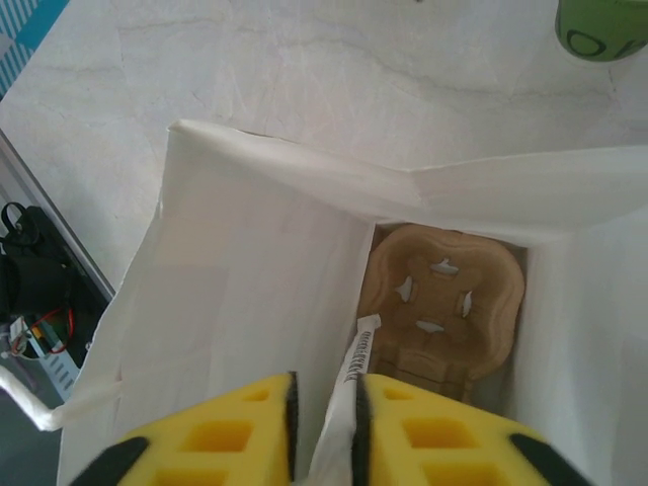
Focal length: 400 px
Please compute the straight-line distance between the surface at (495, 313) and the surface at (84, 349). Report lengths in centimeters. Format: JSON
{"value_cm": 41.0}
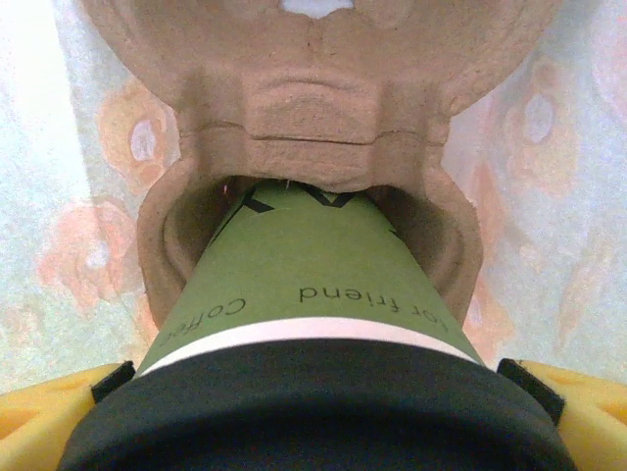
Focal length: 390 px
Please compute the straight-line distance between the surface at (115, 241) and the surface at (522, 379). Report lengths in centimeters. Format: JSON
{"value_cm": 17.1}
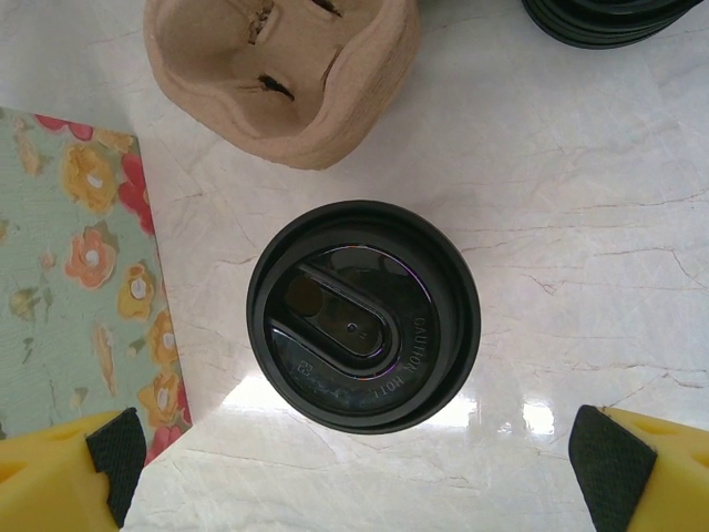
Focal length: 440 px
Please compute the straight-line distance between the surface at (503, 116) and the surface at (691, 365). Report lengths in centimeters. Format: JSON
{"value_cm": 17.3}
